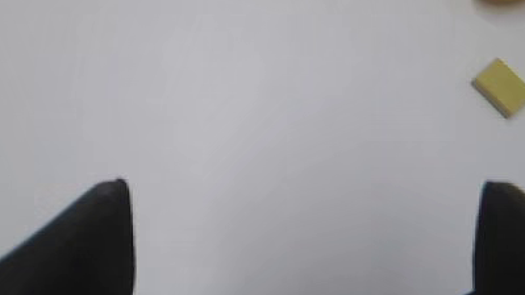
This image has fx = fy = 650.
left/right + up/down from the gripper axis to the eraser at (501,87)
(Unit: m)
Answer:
0.128 m right, 0.086 m down
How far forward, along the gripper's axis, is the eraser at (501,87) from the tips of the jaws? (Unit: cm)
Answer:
26.7 cm
